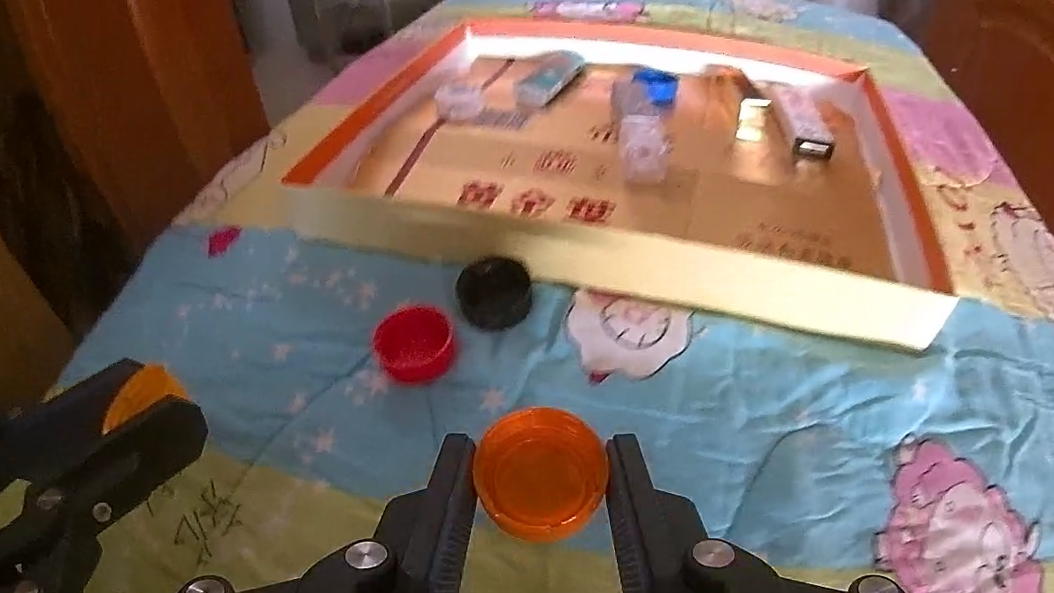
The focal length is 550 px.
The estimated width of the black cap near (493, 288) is 3.0 centimetres.
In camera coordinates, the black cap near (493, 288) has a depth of 21.1 centimetres.
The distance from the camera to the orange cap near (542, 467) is 12.1 centimetres.
